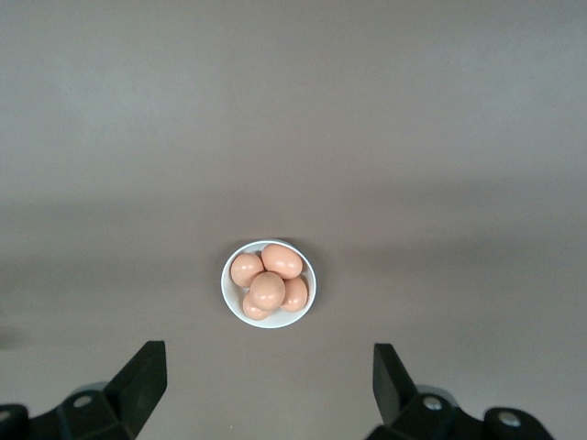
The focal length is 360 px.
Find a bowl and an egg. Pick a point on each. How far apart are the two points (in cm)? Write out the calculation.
Bowl: at (233, 293), depth ≈ 46.7 cm
Egg: at (280, 260), depth ≈ 44.1 cm
Difference in the image plane ≈ 7.8 cm
Depth difference = 46.7 − 44.1 = 2.6 cm
Distance = √(difference in the image plane² + depth difference²) = √(7.8² + 2.6²) = 8.2 cm
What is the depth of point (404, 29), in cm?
41.3
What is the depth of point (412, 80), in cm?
42.6
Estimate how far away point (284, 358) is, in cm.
52.5
